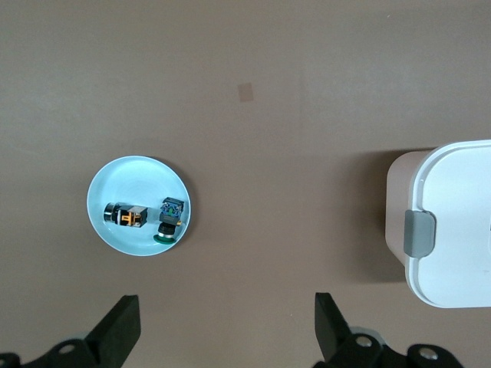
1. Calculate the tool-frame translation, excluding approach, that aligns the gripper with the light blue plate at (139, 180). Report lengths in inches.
7.3 to the left / 1.6 up
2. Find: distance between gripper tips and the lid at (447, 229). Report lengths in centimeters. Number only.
35.9
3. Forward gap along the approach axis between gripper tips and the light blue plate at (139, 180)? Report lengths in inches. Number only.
14.8
